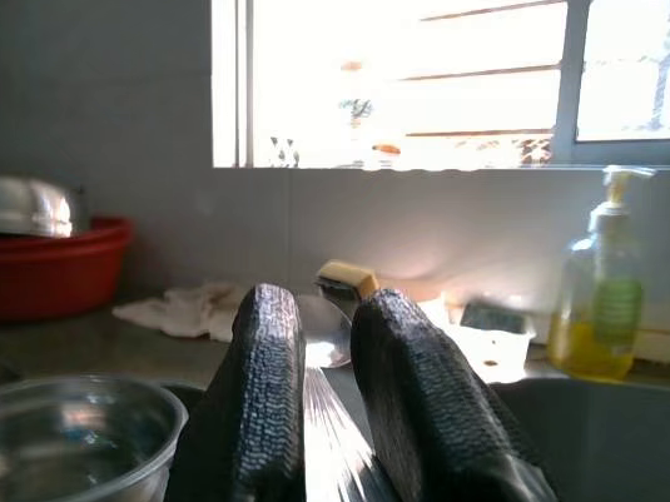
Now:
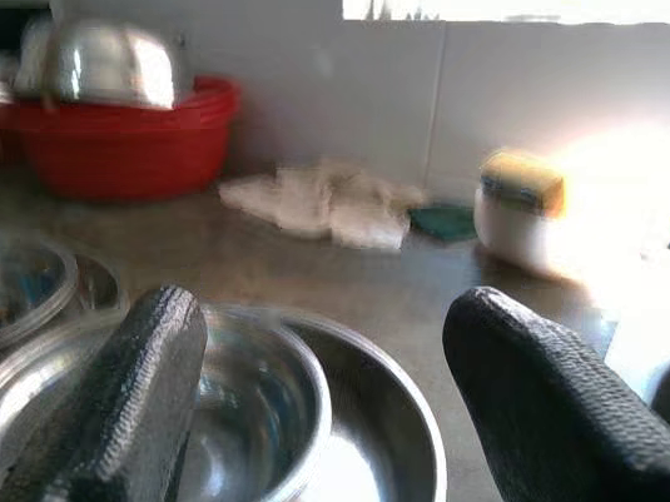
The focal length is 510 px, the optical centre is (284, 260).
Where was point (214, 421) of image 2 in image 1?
[100, 459]
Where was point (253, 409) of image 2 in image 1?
[131, 445]
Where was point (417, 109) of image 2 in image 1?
[276, 235]
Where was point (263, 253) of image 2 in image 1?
[149, 353]
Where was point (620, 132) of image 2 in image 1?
[416, 244]
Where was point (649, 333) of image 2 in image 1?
hidden
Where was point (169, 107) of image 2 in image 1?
[67, 238]
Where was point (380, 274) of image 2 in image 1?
hidden
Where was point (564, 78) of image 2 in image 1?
[374, 208]
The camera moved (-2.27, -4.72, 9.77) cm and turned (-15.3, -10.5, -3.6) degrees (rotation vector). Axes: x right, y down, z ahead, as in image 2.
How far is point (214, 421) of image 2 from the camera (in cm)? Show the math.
In image 1: (100, 459)
Lens distortion: small
With the camera's turn undone = (100, 459) rotated by (15.3, 10.5, 3.6) degrees = (201, 300)
Parallax in y = 300 - 421 = -121 px
Pixels from centre = 300 - 260 = 40 px
Depth = (focal length · move down - pixels from centre · move ahead) / parallax = (510 · (-4.72) - 40 · 9.77) / (-121) = (-2407.2 - 390.8) / (-121) = -2798 / (-121) = 23.1 cm
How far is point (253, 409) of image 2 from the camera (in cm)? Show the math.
In image 1: (131, 445)
Lens distortion: small
With the camera's turn undone = (131, 445) rotated by (15.3, 10.5, 3.6) degrees = (228, 291)
Parallax in y = 291 - 409 = -118 px
Pixels from centre = 291 - 260 = 31 px
Depth = (focal length · move down - pixels from centre · move ahead) / parallax = (510 · (-4.72) - 31 · 9.77) / (-118) = (-2407.2 - 302.87) / (-118) = -2710.07 / (-118) = 23.0 cm
